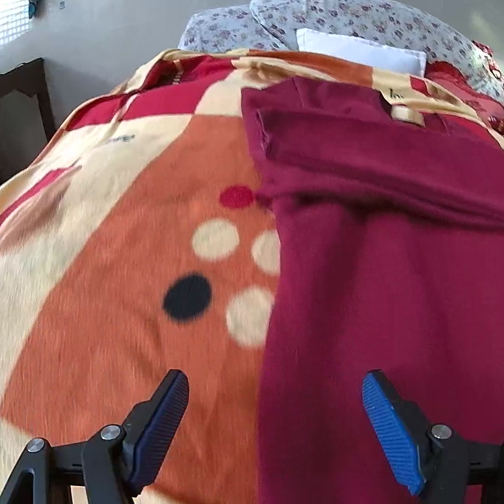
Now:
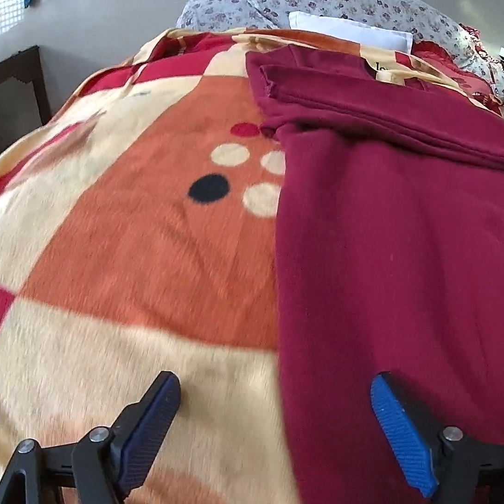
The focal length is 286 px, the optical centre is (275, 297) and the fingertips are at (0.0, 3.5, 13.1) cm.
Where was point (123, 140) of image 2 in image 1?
[96, 211]
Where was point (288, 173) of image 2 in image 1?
[283, 272]
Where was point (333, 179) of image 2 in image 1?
[337, 277]
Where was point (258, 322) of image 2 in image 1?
[239, 488]
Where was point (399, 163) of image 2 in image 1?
[416, 242]
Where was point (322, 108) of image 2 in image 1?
[328, 172]
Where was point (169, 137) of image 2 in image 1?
[147, 208]
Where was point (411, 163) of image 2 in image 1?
[430, 239]
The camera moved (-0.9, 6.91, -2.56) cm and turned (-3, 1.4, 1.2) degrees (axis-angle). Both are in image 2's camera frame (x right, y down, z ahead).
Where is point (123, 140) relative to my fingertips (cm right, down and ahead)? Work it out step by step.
Match in image 1: (96, 211)
Lens distortion: too large to triangulate
Estimated depth ≈ 20.3 cm
Right of the camera ≈ -13.8 cm
Down from the camera ≈ -14.3 cm
Offset = (right, down, depth) - fingertips = (-13.8, -14.3, 20.3) - (0.0, 3.5, 13.1) = (-13.8, -17.8, 7.2) cm
Between the fingers? no
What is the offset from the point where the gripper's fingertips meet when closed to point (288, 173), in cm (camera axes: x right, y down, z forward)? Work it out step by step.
Match in image 1: (283, 272)
Lens distortion: too large to triangulate
Estimated depth ≈ 18.0 cm
Right of the camera ≈ 0.9 cm
Down from the camera ≈ -8.4 cm
Offset = (right, down, depth) - fingertips = (0.9, -8.4, 18.0) - (0.0, 3.5, 13.1) = (0.9, -11.9, 4.9) cm
Between the fingers? no
